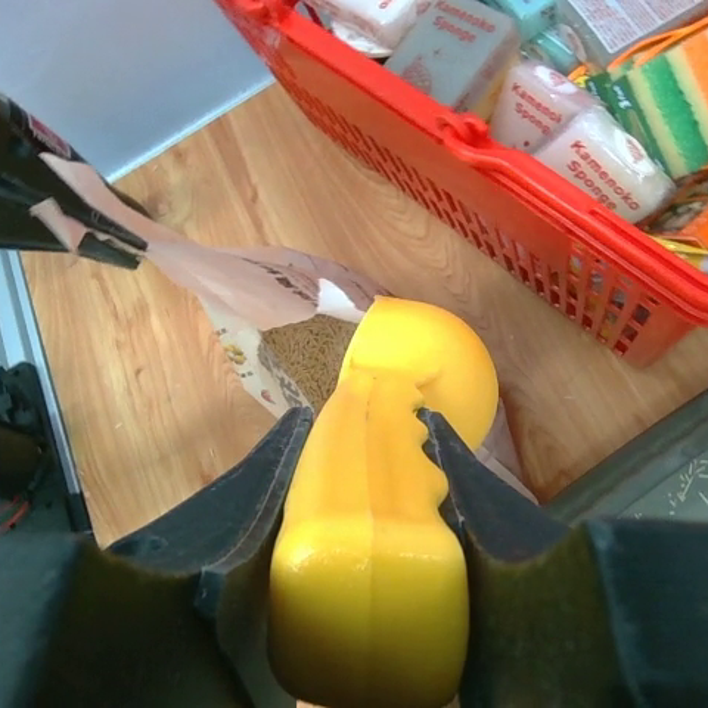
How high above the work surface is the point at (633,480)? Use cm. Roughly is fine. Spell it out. Nine centimetres.
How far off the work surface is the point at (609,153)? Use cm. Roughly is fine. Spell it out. Sixteen centimetres.
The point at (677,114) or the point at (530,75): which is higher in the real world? The point at (677,114).
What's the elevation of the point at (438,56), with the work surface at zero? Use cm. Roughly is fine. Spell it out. Thirteen centimetres.
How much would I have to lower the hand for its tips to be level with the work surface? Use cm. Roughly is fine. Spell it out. Thirty-five centimetres.
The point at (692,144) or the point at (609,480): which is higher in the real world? The point at (692,144).
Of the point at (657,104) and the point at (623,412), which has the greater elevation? The point at (657,104).
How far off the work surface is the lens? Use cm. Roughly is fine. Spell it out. Forty-nine centimetres.
